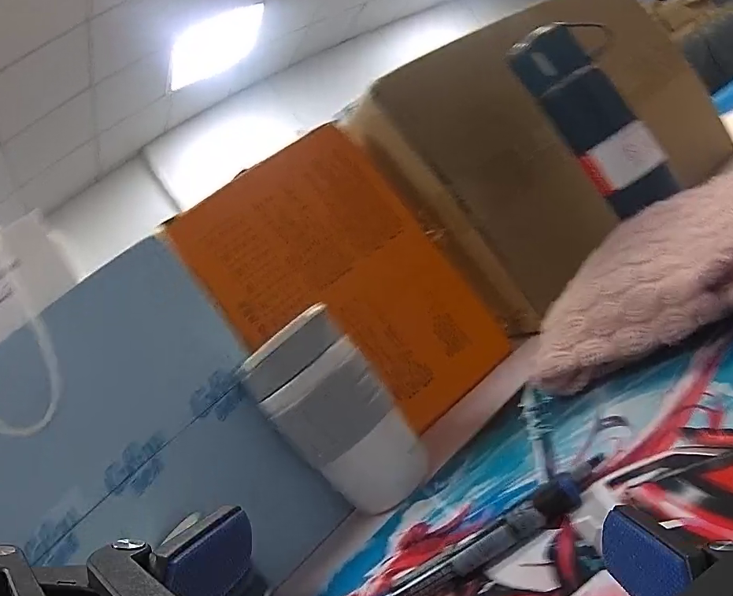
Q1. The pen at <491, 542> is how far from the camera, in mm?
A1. 246 millimetres

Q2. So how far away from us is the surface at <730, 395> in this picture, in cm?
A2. 22.7 centimetres

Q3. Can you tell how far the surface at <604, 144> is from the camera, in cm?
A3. 43.4 centimetres

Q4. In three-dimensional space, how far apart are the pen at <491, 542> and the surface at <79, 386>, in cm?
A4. 30.5 centimetres

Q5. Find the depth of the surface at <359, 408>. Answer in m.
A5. 0.393 metres

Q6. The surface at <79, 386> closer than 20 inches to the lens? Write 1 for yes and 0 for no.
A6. 1

